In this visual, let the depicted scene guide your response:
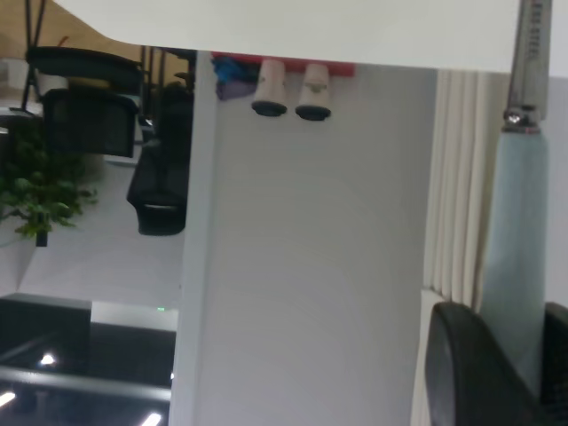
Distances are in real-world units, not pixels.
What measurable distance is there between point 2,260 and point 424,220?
13.717 feet

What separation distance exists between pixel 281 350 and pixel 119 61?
1.934m

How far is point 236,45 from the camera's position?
0.521 meters

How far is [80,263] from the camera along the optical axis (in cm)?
453.5

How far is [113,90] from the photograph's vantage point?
9.634 ft

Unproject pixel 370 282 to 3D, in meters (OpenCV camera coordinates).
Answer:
(0.222, 0.175, 1.499)

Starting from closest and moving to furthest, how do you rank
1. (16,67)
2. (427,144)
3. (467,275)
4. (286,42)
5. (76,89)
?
(286,42) < (467,275) < (427,144) < (76,89) < (16,67)

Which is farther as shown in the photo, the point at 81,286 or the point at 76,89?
the point at 81,286

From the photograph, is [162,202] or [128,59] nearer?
[128,59]

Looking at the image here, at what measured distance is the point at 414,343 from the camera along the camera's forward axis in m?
1.483

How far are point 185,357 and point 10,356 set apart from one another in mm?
3892

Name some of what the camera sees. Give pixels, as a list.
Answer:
- pale spoon handle (518,240)

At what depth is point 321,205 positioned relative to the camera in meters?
1.518

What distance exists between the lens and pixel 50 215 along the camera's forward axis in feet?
14.861

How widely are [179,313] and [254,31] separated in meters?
1.223

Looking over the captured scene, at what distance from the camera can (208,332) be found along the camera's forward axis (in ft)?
5.142

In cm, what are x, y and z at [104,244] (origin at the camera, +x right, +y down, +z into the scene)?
(-152.0, 20.5, 447.5)

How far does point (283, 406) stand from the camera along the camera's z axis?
1.543 m
